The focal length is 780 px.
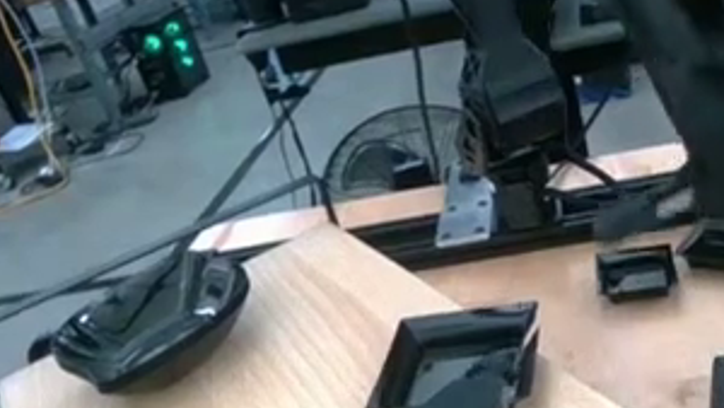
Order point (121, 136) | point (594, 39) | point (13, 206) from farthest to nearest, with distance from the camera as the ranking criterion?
point (121, 136) → point (13, 206) → point (594, 39)

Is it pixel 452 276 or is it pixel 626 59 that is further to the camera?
pixel 626 59

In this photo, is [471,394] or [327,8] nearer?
[471,394]

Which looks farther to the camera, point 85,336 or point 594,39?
point 594,39

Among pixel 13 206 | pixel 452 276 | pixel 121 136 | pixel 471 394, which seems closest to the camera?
pixel 471 394

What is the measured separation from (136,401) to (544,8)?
0.825 meters

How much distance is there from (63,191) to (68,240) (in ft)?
2.099

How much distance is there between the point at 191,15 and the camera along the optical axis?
5126mm

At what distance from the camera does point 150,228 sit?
3254 mm

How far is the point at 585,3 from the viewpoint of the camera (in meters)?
1.054

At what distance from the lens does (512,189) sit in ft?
2.258

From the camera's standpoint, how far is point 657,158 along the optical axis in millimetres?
744

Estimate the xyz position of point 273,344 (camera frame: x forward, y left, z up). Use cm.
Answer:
(39.1, 4.0, -6.8)

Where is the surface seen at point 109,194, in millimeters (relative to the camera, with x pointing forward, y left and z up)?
(3734, 1070, 34)

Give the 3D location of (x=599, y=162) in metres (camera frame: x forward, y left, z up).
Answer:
(0.775, -0.243, 0.043)

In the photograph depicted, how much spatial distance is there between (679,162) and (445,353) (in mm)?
485

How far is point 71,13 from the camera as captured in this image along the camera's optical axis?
163.30 inches

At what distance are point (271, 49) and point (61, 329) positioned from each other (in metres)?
0.780

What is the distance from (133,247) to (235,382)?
285.9 centimetres

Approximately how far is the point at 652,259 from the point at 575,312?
0.260 feet

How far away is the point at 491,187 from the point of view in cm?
76.6

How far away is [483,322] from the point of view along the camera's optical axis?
1.099 feet

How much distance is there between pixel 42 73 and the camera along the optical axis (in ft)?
14.545
